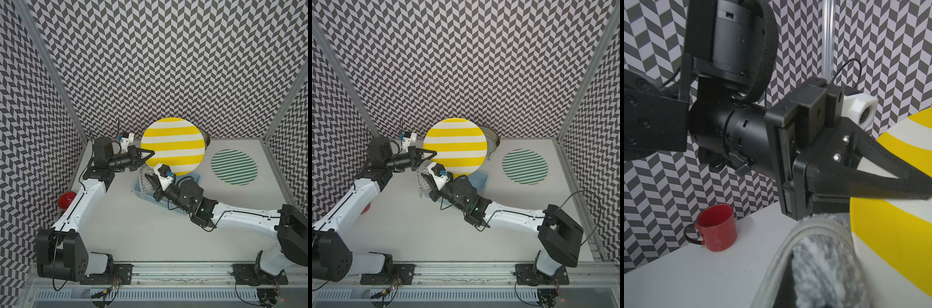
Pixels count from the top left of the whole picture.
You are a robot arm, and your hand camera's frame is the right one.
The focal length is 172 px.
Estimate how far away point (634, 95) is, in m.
0.114
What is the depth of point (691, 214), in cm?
49.1
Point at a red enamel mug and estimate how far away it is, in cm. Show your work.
Pixel: (718, 230)
Edge pixels: (700, 213), (729, 246)
Size in the image = sqrt((729 - 700)^2 + (246 - 213)^2) = 44 px
Actual size ≈ 11.4 cm
Depth = focal length * actual size / size in the image = 172 * 11.4 / 44 = 44.6 cm
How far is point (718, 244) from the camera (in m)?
0.435
